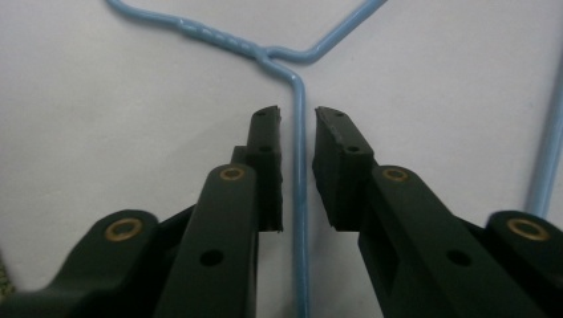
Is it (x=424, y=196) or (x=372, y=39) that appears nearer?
(x=424, y=196)

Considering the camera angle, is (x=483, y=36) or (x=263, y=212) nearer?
(x=263, y=212)

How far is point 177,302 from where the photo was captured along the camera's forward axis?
0.039 metres

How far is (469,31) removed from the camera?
0.411 feet

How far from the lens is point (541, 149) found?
0.376 feet

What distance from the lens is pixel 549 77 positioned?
122mm

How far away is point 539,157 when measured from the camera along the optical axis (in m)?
0.114

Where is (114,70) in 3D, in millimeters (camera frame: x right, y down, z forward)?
(-66, -35, 114)

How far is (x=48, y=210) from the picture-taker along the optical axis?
0.102 metres

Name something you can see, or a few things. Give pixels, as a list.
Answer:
- wire (300, 153)

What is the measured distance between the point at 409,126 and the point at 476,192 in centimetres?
3.5

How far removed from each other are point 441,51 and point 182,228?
0.124 m

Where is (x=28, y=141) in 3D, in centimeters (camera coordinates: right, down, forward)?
(-9.4, -0.7, 10.6)

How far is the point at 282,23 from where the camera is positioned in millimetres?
122

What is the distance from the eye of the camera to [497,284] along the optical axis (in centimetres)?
4.3

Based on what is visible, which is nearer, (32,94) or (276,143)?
(276,143)

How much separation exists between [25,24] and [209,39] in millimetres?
74

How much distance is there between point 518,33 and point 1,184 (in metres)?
0.216
